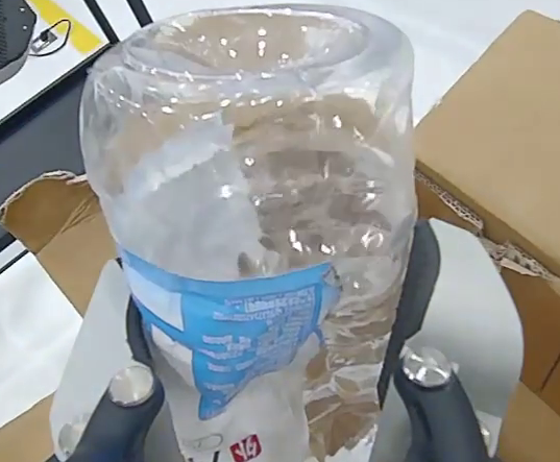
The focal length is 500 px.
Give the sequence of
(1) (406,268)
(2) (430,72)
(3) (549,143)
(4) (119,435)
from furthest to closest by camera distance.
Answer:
1. (2) (430,72)
2. (3) (549,143)
3. (1) (406,268)
4. (4) (119,435)

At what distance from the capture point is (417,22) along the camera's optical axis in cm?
157.4

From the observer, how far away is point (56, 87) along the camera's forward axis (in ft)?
3.582

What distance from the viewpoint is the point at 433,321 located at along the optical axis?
92 mm

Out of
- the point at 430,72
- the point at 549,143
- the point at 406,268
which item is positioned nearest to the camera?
the point at 406,268

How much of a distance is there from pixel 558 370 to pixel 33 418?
329 mm

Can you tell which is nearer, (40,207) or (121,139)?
(121,139)

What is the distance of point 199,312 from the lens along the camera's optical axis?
0.296 feet

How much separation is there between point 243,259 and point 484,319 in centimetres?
4.6

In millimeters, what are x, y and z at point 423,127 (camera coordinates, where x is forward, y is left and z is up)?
(331, -94, 66)

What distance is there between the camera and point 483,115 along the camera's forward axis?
31.3 centimetres

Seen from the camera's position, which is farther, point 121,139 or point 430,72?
point 430,72

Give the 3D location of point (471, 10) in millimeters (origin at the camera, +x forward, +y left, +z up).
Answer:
(1549, -598, 682)

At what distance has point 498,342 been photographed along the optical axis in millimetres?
91

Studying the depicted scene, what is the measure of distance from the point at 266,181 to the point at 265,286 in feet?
0.058

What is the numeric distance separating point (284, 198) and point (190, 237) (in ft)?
0.055

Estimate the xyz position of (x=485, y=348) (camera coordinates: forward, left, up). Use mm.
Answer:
(91, -37, -22)

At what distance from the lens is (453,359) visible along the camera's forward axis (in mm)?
90

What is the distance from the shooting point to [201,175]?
0.083 metres

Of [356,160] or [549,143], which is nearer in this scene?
[356,160]

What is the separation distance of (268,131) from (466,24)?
5.435ft

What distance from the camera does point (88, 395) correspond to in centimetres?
8.9
